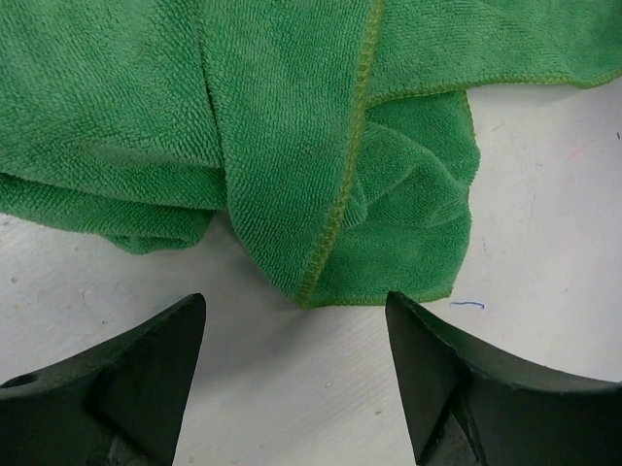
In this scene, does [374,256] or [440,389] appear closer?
[440,389]

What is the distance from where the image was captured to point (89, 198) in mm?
111

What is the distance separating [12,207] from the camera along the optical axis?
0.102m

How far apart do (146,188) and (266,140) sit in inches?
1.49

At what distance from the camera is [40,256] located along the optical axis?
0.448 feet

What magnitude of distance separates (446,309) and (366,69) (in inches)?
5.21

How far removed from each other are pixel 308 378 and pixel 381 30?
0.495 feet

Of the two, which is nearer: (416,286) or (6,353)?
(6,353)

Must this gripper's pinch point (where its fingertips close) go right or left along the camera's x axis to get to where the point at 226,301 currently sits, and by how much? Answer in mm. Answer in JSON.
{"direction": "left", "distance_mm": 31}

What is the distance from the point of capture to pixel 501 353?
8.7 centimetres

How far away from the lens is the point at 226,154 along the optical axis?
0.107 metres

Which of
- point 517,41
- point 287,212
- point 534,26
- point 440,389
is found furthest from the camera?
point 534,26

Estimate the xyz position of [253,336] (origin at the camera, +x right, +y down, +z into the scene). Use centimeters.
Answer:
(-2.9, 4.5, 16.9)

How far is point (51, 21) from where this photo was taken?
0.090m

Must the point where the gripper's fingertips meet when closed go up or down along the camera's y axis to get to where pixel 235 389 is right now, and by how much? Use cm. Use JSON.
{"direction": "down", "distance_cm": 4.5}

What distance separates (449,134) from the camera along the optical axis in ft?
0.551

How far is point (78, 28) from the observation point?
0.091 metres

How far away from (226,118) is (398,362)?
9.6 cm

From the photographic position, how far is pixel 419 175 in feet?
0.526

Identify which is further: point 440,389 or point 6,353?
point 6,353

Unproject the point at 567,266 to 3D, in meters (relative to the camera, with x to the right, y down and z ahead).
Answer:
(0.151, 0.018, 0.226)

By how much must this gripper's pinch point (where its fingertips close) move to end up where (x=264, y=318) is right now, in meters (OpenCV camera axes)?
(-0.015, 0.013, 0.021)

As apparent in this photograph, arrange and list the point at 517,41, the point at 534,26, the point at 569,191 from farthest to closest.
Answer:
1. the point at 569,191
2. the point at 534,26
3. the point at 517,41

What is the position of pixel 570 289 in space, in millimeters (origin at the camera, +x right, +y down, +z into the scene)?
(156, 33, 231)

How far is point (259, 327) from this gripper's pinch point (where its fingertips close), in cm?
3.2

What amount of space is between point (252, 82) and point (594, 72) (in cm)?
18.5

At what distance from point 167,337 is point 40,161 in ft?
0.184
